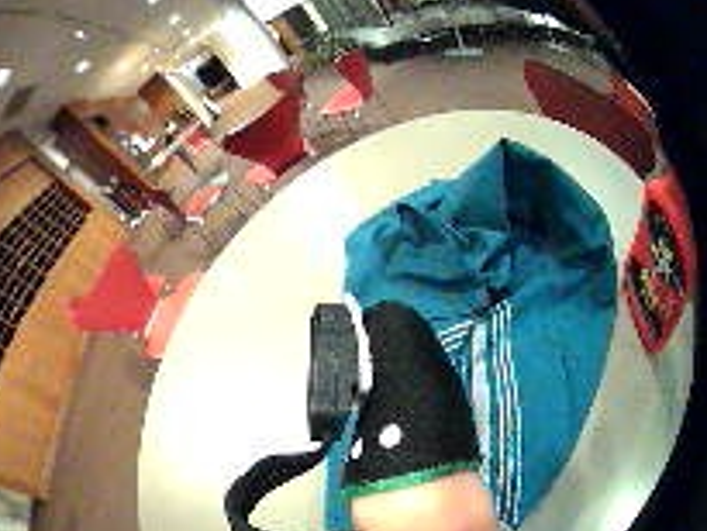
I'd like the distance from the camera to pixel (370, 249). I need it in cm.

About 37.1 cm.

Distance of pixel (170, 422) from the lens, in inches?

About 12.0 in.

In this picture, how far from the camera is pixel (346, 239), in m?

About 0.414 m.

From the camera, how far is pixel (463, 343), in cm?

About 26.1 cm.

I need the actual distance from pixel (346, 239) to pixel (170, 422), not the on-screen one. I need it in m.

About 0.405 m.

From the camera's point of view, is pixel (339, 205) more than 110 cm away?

No.

